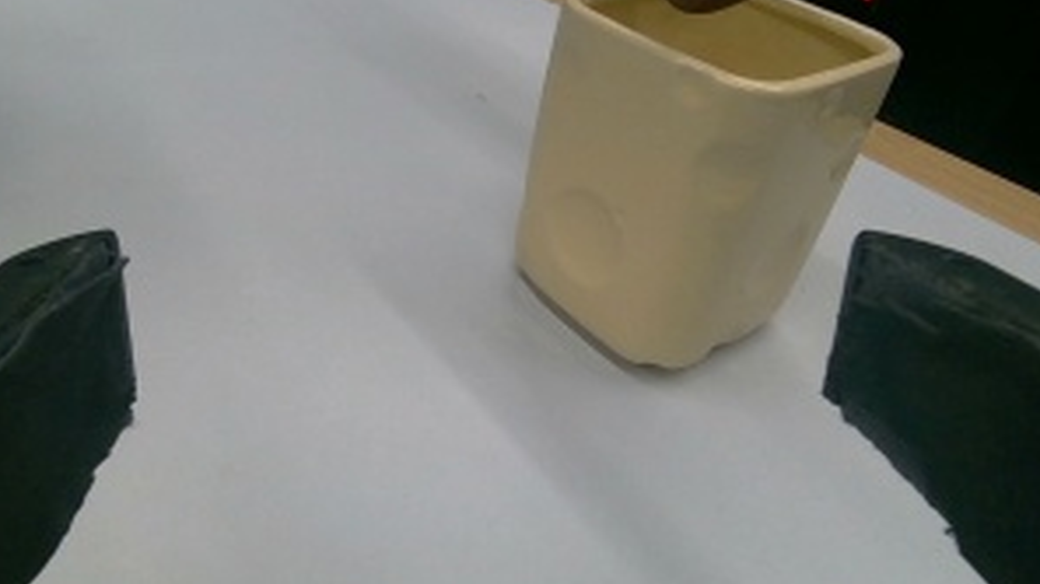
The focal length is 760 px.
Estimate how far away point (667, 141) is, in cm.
21.0
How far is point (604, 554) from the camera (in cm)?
20.1
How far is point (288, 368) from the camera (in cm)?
24.6
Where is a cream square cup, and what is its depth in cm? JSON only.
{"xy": [709, 110], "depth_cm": 19.8}
